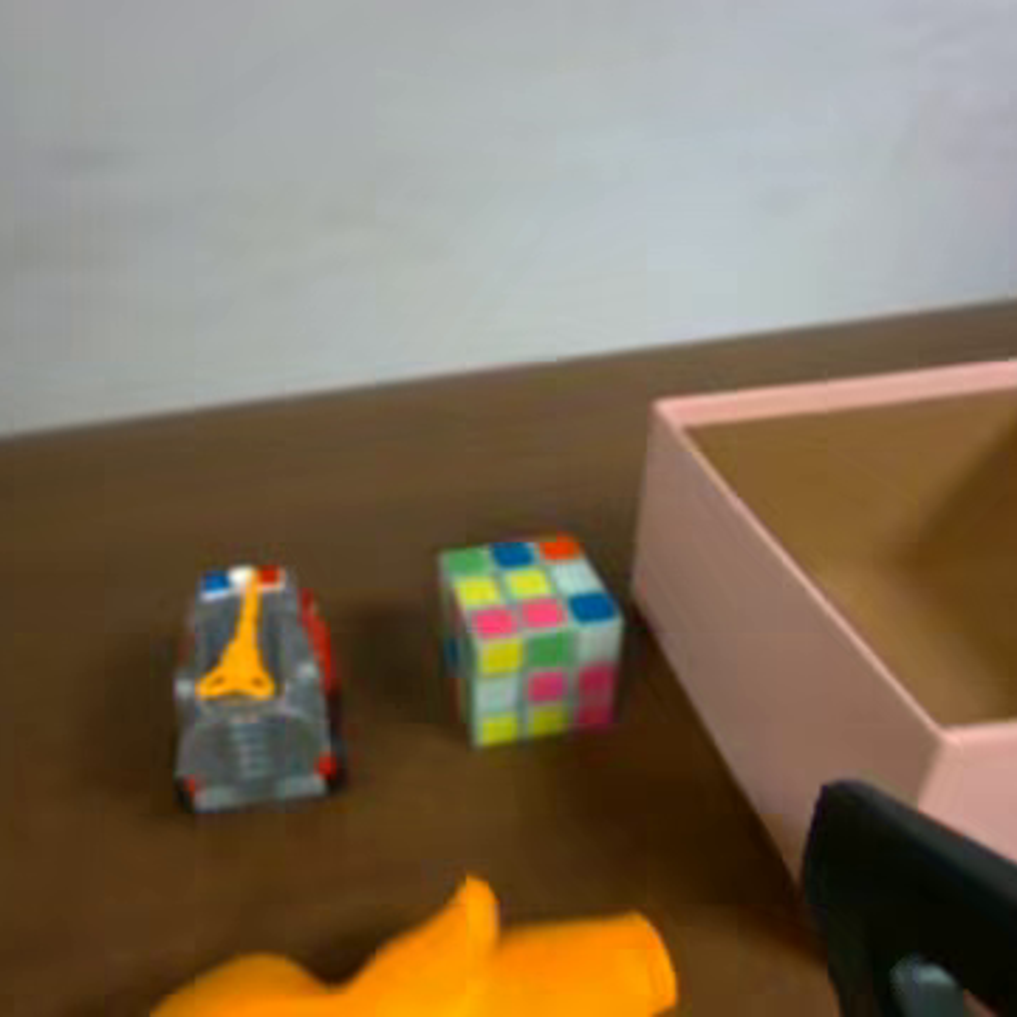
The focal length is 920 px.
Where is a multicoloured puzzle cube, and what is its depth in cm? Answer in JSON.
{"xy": [529, 605], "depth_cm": 34.6}
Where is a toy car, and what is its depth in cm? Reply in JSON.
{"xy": [258, 738], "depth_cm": 30.5}
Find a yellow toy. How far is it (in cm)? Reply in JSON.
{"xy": [560, 970], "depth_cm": 22.9}
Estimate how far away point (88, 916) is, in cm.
31.1
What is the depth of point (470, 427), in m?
0.58
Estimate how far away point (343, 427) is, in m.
0.59
